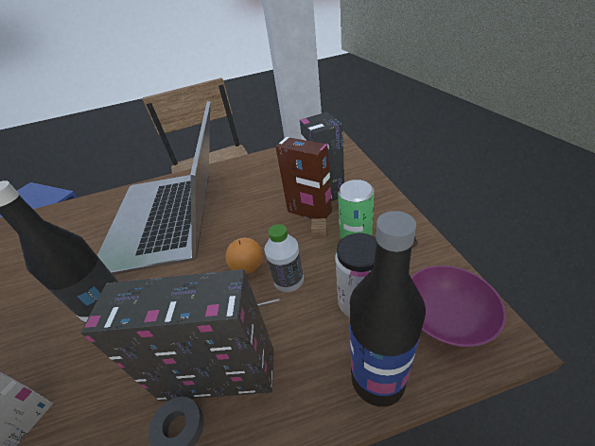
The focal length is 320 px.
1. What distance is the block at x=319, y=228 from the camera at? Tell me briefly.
Close to 65.2 centimetres.
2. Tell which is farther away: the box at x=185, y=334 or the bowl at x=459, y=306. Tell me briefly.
the bowl
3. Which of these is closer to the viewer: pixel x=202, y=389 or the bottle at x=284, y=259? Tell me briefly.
The closer one is pixel x=202, y=389.
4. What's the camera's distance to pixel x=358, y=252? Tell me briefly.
Roughly 44.6 centimetres from the viewpoint.
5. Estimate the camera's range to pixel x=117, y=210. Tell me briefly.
Maybe 84.2 centimetres.
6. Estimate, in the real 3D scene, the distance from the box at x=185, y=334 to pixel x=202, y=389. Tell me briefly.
That's roughly 15.1 centimetres.
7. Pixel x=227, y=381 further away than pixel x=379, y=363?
yes
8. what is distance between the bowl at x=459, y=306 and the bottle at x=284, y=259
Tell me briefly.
~29.4 centimetres
